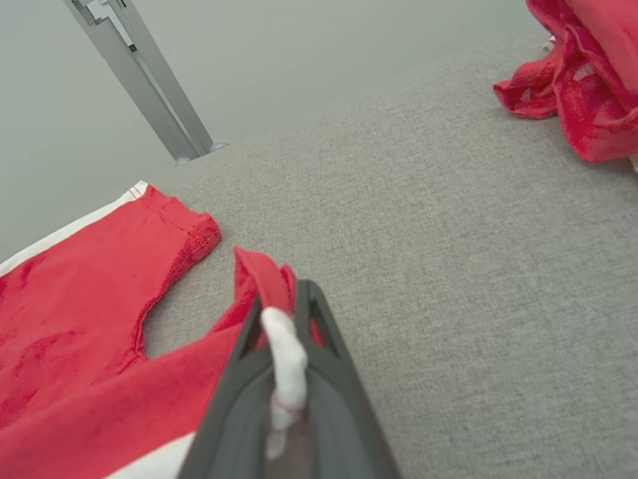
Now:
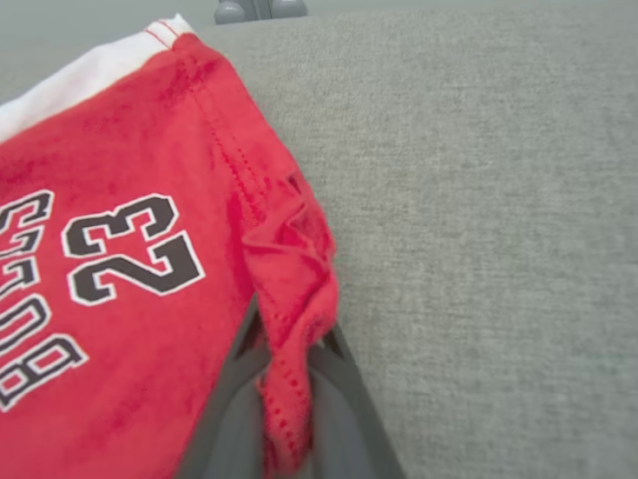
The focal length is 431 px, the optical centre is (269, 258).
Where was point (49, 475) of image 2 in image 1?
[119, 317]
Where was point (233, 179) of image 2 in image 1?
[171, 217]
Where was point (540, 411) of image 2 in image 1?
[283, 247]
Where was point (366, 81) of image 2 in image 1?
[230, 169]
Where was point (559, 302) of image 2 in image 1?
[292, 216]
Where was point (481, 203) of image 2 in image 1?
[269, 196]
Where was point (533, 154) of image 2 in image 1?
[290, 173]
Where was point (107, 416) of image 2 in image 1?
[136, 296]
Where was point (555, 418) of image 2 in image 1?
[287, 247]
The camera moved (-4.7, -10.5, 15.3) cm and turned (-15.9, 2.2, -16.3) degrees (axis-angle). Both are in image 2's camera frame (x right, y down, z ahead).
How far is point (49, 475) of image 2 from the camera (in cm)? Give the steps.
Same point in image 1: (119, 317)
Lens distortion: small
Without the rotation = (119, 317) rotated by (15.9, -2.2, 16.3) degrees = (104, 150)
Disparity in y = 150 - 475 = -325 px
Pixels from centre = 150 - 258 = -108 px
Depth = (focal length × move down - pixels from centre × move ahead) / disparity = (431 × (-10.5) - (-108) × 15.3) / (-325) = (-4525.5 - (-1652.4)) / (-325) = -2873.1 / (-325) = 8.8 cm
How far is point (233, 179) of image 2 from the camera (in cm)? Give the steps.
Same point in image 1: (171, 217)
Lens distortion: small
Without the rotation = (171, 217) rotated by (15.9, -2.2, 16.3) degrees = (180, 59)
Disparity in y = 59 - 179 = -120 px
Pixels from centre = 59 - 258 = -199 px
Depth = (focal length × move down - pixels from centre × move ahead) / disparity = (431 × (-10.5) - (-199) × 15.3) / (-120) = (-4525.5 - (-3044.7)) / (-120) = -1480.8 / (-120) = 12.3 cm
